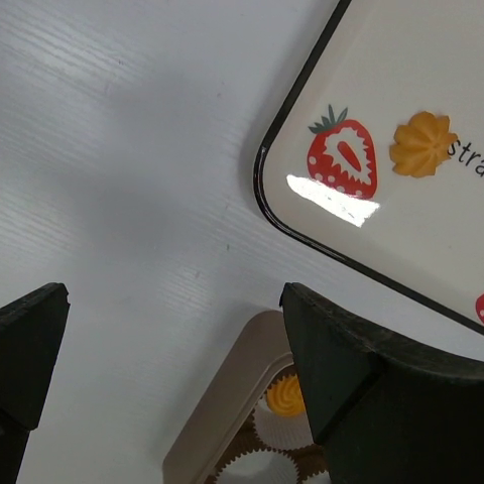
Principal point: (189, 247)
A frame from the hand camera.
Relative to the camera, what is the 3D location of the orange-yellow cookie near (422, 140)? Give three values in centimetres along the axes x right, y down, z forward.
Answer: 15.5, -7.1, 26.0
